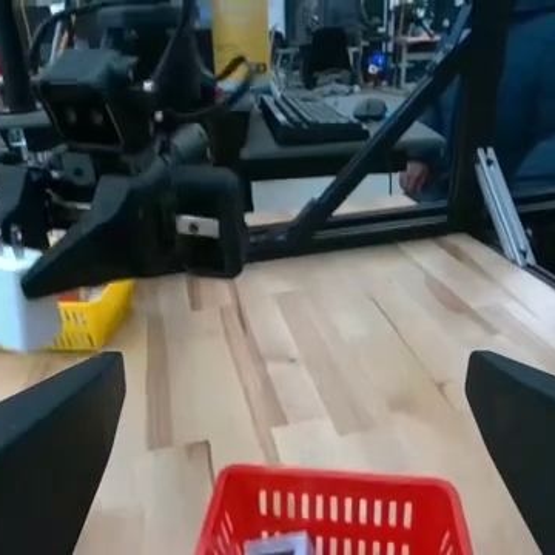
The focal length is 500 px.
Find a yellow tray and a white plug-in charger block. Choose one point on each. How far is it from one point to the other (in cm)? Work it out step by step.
Yellow tray: at (90, 316), depth ≈ 43.1 cm
White plug-in charger block: at (14, 322), depth ≈ 23.7 cm
Offset across the image ≈ 2.9 cm
Depth offset = 43.1 − 23.7 = 19.4 cm
Straight-line distance = √(offset across the image² + depth offset²) = √(2.9² + 19.4²) = 19.6 cm
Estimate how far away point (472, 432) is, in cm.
33.5
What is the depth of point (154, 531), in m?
0.284
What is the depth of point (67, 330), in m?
0.443
